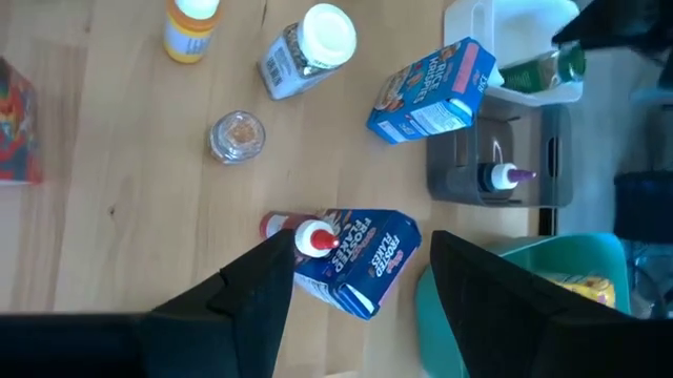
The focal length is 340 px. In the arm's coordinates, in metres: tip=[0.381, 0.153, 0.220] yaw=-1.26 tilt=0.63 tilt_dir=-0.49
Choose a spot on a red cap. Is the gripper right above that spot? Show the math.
Red cap: at (323, 240)
Spot straight below the gripper: (230, 221)
Gap right in the picture ≈ 0.048 m
Gap up in the picture ≈ -0.011 m
Picture right, in the arm's axes = (cos(yaw), sin(yaw)) = (cos(-1.26), sin(-1.26)) = (0.306, -0.952)
Picture up, in the arm's axes = (-sin(yaw), cos(yaw)) = (0.952, 0.306)
Move = gap right * picture right + gap up * picture up = 0.048 * (0.306, -0.952) + (-0.011) * (0.952, 0.306) = (0.004, -0.049) m
Target = tip + move = (0.381, 0.153) + (0.004, -0.049) = (0.385, 0.104) m
Length of the move = sqrt(0.004^2 + (-0.049)^2) = 0.049 m
Lined up (within 0.02 m)? 0.049 >= 0.02, so no
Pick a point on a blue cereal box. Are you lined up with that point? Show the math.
Blue cereal box: at (431, 95)
Spot straight below the gripper: (230, 221)
Gap right in the picture ≈ 0.158 m
Gap up in the picture ≈ 0.116 m
Picture right, in the arm's axes = (cos(yaw), sin(yaw)) = (cos(-1.26), sin(-1.26)) = (0.306, -0.952)
Picture up, in the arm's axes = (-sin(yaw), cos(yaw)) = (0.952, 0.306)
Move = gap right * picture right + gap up * picture up = 0.158 * (0.306, -0.952) + 0.116 * (0.952, 0.306) = (0.159, -0.115) m
Target = tip + move = (0.381, 0.153) + (0.159, -0.115) = (0.540, 0.038) m
Length of the move = sqrt(0.159^2 + (-0.115)^2) = 0.196 m
Lined up (within 0.02 m)? 0.196 >= 0.02, so no
